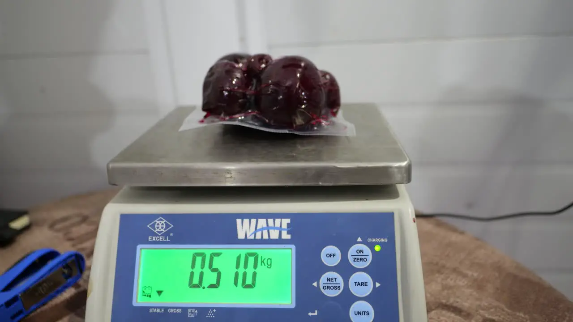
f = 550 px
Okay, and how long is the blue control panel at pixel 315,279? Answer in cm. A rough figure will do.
20 centimetres
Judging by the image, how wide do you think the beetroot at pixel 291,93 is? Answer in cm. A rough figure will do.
6 centimetres
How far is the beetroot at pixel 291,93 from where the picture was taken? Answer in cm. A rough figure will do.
46 centimetres
